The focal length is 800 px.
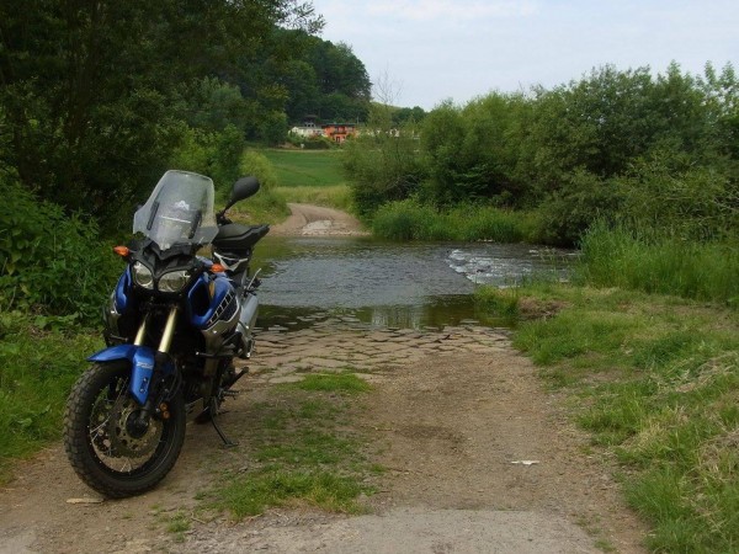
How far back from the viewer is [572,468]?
4547 millimetres

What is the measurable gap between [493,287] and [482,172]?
25216 mm

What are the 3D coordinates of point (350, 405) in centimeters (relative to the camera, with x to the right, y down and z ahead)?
(-14, 97, 604)

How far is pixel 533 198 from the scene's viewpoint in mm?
33906

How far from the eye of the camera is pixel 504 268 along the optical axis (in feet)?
63.1

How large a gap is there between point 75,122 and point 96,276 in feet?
9.04

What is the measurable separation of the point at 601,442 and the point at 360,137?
131ft

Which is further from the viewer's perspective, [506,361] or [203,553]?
[506,361]

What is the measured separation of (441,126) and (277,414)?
35067 millimetres

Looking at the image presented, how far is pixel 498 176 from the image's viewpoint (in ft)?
124

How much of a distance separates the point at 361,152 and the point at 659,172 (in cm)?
3022

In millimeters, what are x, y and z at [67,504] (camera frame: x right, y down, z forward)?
(-1536, 1155, 4078)

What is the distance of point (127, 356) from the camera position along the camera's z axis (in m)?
4.07

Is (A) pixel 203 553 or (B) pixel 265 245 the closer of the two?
(A) pixel 203 553

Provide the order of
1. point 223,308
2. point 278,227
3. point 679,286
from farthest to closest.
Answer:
point 278,227, point 679,286, point 223,308

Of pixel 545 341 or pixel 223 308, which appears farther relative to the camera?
pixel 545 341

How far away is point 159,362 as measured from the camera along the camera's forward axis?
411 cm

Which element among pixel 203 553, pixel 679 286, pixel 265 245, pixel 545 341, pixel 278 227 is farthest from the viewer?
pixel 278 227

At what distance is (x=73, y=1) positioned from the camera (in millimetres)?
9430

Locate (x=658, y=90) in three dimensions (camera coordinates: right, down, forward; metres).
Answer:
(10.33, -6.67, 28.70)

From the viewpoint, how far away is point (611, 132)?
28.4 m

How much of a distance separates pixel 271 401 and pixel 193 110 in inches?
262

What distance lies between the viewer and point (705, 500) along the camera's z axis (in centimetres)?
360
